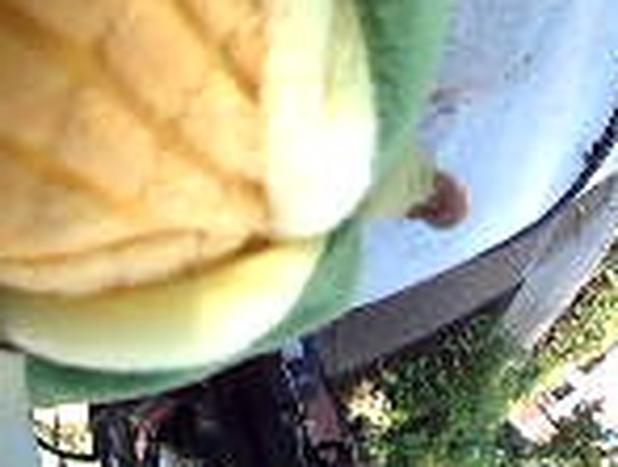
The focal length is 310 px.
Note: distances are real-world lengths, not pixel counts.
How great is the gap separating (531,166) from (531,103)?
2.01 inches

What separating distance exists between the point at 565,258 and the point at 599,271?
2284mm

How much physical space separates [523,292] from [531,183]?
260.5 cm

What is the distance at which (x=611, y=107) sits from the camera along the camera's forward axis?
6.05 inches

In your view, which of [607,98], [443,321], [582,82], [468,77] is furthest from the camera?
[443,321]

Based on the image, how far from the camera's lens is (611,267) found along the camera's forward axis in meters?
3.314

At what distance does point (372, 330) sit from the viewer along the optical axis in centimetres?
147.7

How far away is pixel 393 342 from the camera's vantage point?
1.694 meters

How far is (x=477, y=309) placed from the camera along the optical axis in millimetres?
1926

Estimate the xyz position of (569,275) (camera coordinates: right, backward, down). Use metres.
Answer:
(2.709, -2.828, 0.689)

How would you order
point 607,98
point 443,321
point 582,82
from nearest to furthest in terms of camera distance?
1. point 582,82
2. point 607,98
3. point 443,321

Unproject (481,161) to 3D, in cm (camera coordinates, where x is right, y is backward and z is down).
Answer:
(8.1, -13.4, -2.9)

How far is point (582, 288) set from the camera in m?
3.787

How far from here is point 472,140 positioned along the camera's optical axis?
12.1 cm

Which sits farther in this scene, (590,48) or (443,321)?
(443,321)

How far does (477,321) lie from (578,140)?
7.444 feet

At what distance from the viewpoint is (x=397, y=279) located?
0.600 feet

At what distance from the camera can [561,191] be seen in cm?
20.2

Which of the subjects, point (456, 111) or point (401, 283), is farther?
point (401, 283)

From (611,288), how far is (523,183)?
5.194 meters

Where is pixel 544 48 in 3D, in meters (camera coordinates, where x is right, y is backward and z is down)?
(0.103, -0.096, -0.073)

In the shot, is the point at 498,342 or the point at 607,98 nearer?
the point at 607,98

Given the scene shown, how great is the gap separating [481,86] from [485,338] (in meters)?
2.335
